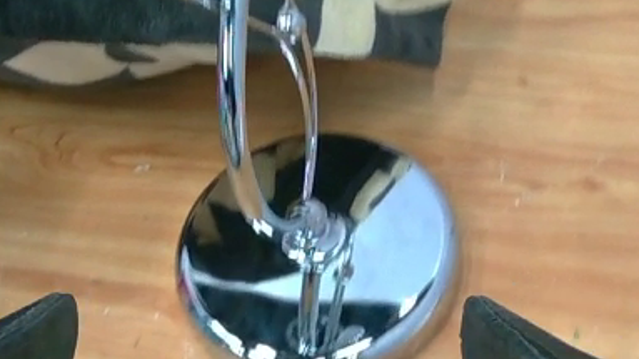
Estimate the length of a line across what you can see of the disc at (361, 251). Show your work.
Physical size ≈ 13.7 cm
Edge pixels: (191, 314), (453, 218)
Size in the image = √((453 - 191)² + (314 - 218)²) = 279 px
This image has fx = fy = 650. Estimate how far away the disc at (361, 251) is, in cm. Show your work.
Distance from the camera = focal length × physical size / size in the image = 650 × 13.7 / 279 = 31.9 cm
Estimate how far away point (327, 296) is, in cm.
30.7
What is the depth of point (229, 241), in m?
0.335
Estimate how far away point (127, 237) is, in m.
0.374
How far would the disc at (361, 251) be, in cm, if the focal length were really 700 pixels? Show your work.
Distance from the camera = focal length × physical size / size in the image = 700 × 13.7 / 279 = 34.4 cm
